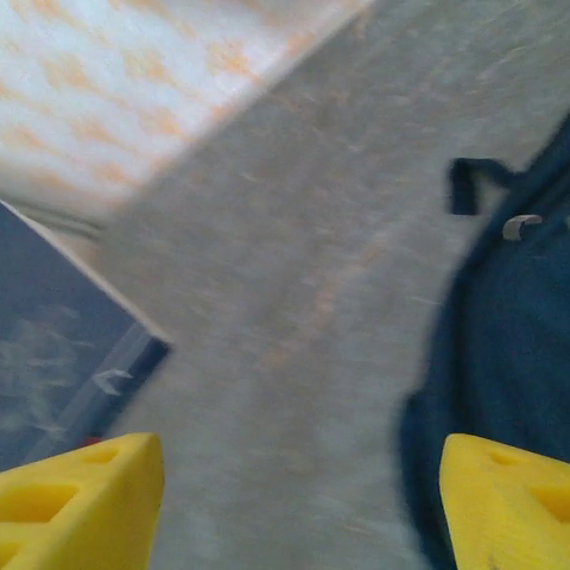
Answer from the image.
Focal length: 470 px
the bag near <546, 358> forward separation from the jaw tips along the gripper's axis:
8.2 centimeters.
sideways alignment to the bag near <546, 358>:
Right 9.6 centimeters.
